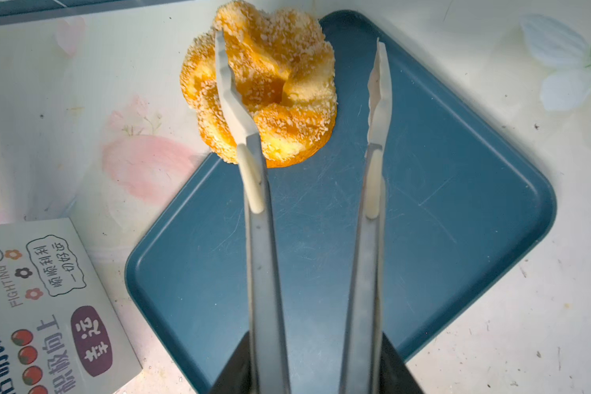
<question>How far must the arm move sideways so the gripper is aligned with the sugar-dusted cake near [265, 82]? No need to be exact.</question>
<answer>3 centimeters left, more or less.</answer>
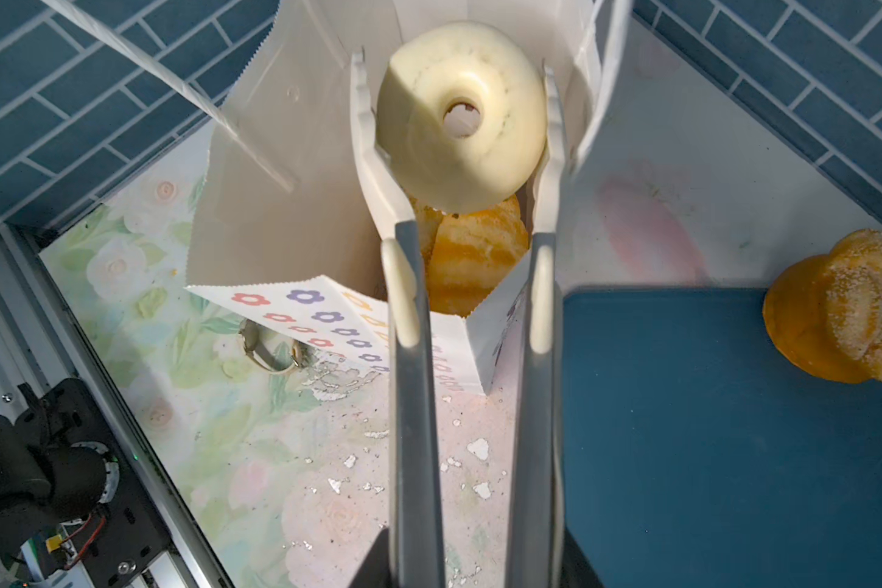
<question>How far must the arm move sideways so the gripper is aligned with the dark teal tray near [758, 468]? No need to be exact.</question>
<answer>27 centimeters right, more or less.</answer>
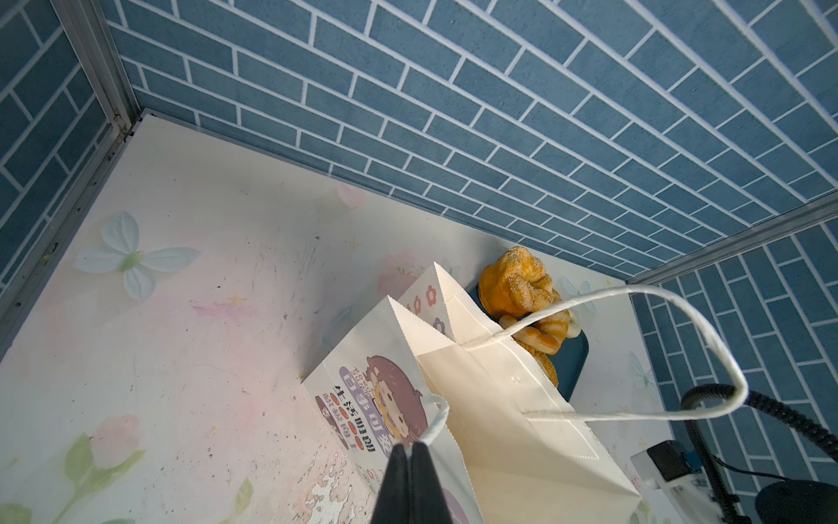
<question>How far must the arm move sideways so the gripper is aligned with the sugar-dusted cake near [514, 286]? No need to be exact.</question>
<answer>18 centimeters right, more or less.</answer>
